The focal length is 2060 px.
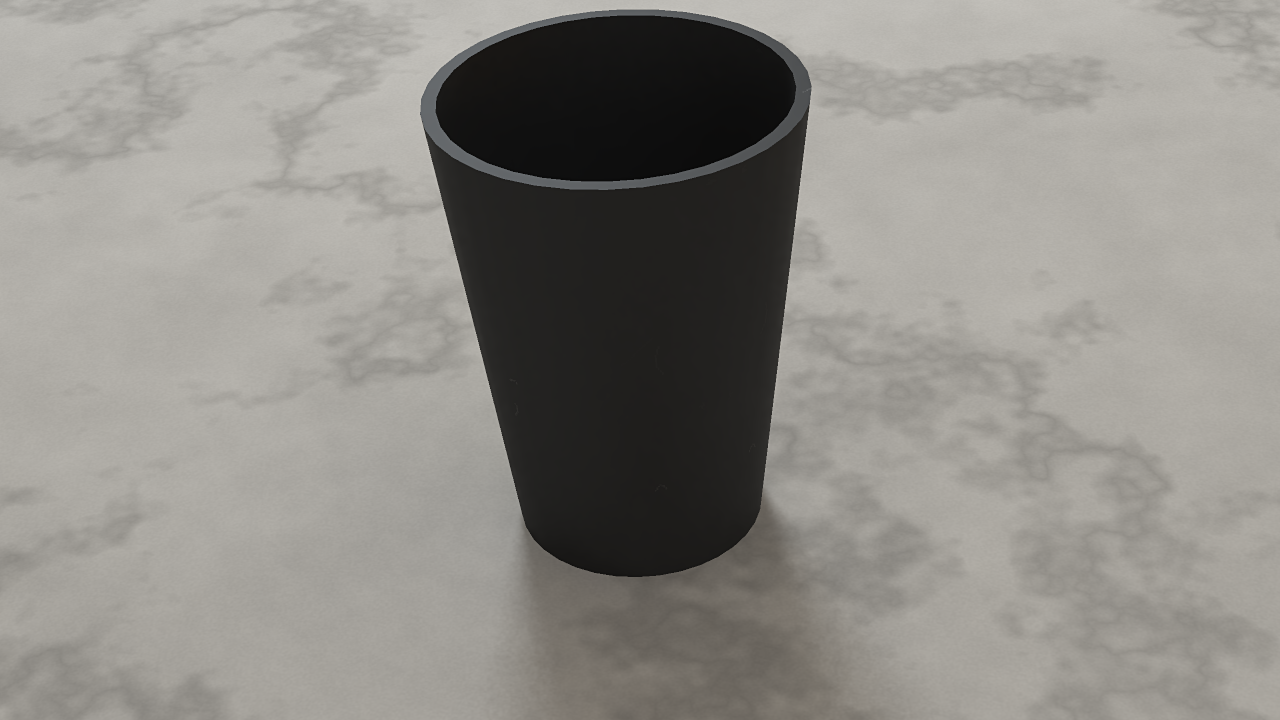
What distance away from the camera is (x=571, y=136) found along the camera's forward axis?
1.450ft

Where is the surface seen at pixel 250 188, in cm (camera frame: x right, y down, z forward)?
(-11.1, -4.9, 58.6)

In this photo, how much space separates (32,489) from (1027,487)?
226 mm

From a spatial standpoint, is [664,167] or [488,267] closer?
[488,267]

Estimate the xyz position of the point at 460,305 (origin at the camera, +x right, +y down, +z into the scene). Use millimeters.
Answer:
(-46, -14, 529)

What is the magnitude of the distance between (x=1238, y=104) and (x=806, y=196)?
0.442 ft

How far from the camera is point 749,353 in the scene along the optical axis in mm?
410

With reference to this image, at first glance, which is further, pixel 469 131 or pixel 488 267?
pixel 469 131

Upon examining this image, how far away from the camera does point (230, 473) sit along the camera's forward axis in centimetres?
47.5

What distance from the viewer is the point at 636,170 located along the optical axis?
44.7 centimetres

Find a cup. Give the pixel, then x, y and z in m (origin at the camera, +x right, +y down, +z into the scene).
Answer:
(626, 272), at (-0.003, -0.016, 0.383)

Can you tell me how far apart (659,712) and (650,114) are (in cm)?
12.7

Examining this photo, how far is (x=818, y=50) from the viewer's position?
640mm

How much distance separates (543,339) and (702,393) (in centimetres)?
3.4

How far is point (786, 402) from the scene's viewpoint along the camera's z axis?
0.487 meters

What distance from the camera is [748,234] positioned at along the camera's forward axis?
0.390 metres

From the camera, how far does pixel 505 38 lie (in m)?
0.425

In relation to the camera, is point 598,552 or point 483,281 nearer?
point 483,281
